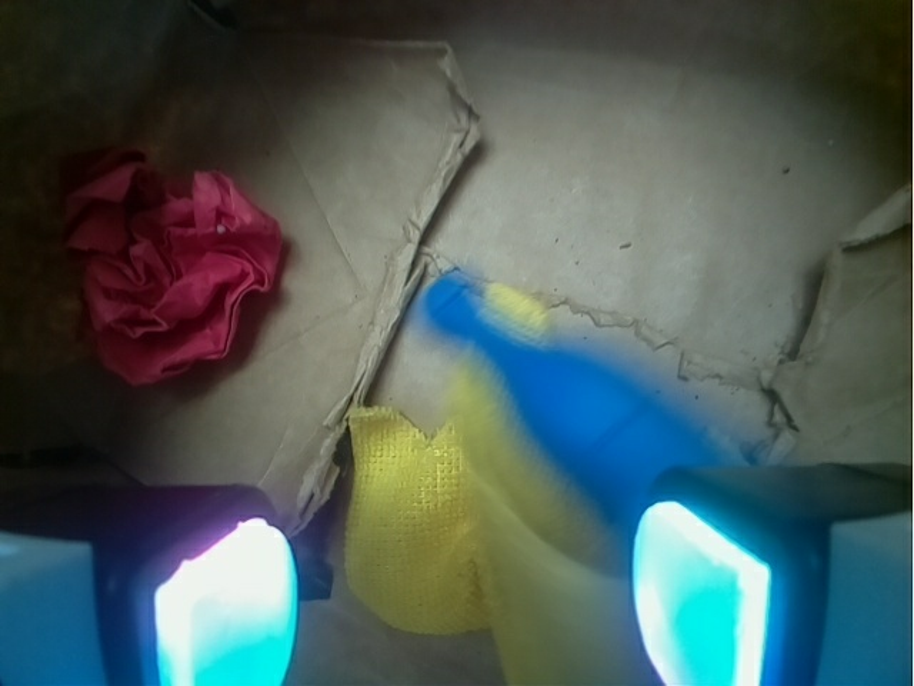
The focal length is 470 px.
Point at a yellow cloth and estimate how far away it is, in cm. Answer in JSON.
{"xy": [413, 528], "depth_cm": 12.1}
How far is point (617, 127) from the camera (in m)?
0.13
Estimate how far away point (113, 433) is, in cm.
14.8
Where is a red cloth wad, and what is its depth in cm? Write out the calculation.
Location: (164, 273)
Edge pixels: (83, 283), (279, 228)
Size in the image = sqrt((279 - 83)**2 + (283 - 228)**2) = 204 px
Actual size ~ 5.2 cm
Distance from the camera = focal length * actual size / size in the image = 470 * 5.2 / 204 = 12.0 cm
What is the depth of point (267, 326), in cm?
14.4
